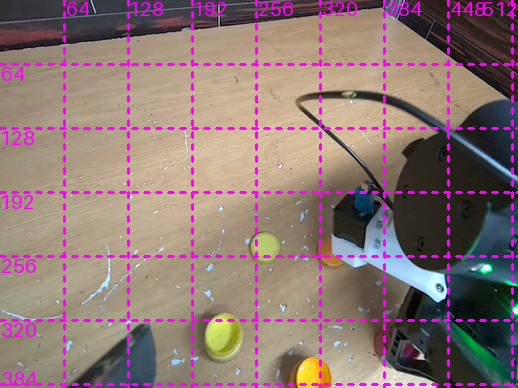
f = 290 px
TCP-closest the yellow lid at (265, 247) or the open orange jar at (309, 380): open orange jar
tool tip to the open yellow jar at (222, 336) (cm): 18.3
